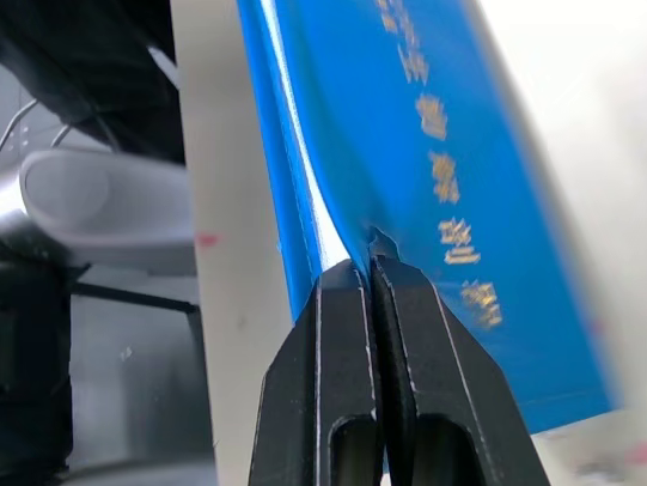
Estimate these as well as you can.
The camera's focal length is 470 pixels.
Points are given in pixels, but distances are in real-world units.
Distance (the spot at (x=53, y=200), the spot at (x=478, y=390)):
356 mm
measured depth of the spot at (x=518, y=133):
165 mm
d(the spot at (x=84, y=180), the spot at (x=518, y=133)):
322 mm
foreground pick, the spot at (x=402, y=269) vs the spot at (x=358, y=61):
the spot at (x=402, y=269)
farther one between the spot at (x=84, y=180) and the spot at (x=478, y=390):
the spot at (x=84, y=180)
